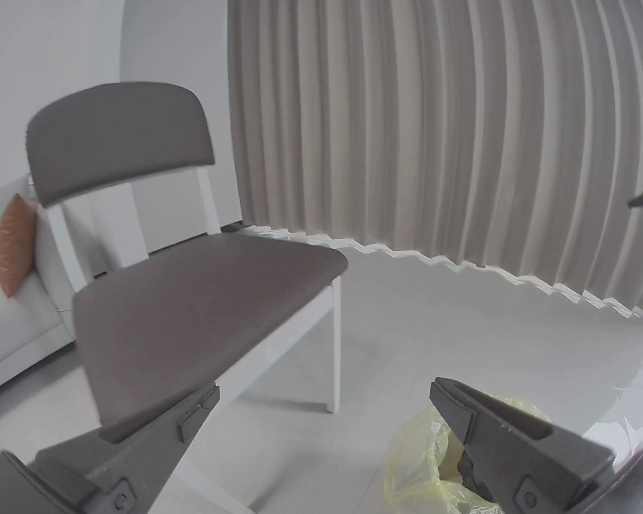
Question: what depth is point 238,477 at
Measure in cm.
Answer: Approx. 39.9 cm.

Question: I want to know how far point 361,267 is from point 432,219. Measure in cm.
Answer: Approx. 51.2 cm.

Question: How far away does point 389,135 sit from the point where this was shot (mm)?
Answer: Approx. 1276 mm.

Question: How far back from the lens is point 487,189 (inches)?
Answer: Approx. 42.9 in.

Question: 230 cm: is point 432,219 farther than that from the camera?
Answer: No.

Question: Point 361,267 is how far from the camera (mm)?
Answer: Approx. 1404 mm.

